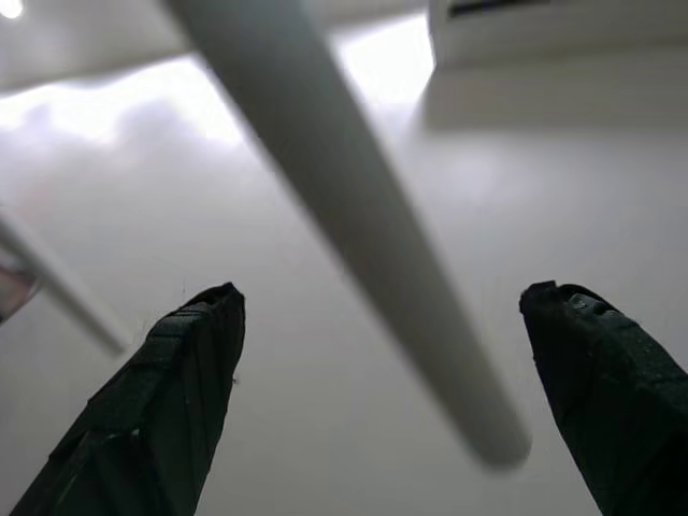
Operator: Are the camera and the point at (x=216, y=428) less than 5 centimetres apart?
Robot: no
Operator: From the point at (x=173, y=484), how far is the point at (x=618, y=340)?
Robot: 7.8 centimetres
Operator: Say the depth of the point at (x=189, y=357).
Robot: 7.5 centimetres
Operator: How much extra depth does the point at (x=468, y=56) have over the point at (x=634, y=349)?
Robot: 81.6 centimetres
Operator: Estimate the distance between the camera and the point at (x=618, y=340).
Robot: 7.5 centimetres
